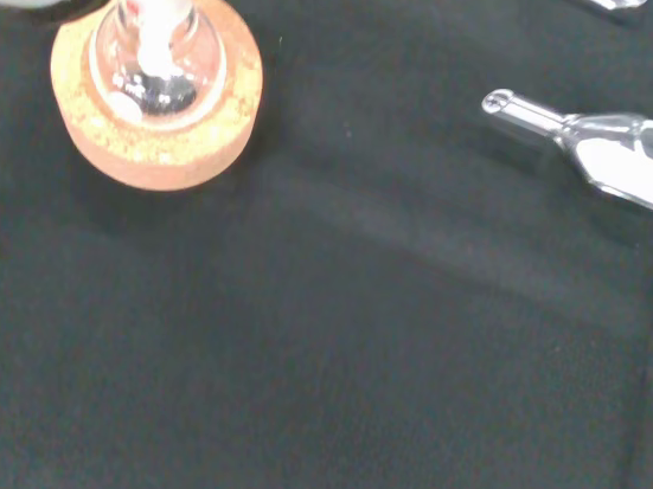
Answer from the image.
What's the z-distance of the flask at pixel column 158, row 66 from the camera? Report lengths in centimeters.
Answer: That's 26.0 centimeters.
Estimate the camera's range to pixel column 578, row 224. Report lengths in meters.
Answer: 0.336 meters.
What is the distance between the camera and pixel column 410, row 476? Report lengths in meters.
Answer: It's roughly 0.290 meters from the lens.
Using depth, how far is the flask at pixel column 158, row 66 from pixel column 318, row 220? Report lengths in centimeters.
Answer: It comes to 9.2 centimeters.
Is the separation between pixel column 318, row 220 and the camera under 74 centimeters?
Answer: Yes
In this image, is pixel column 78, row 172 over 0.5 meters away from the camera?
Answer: No
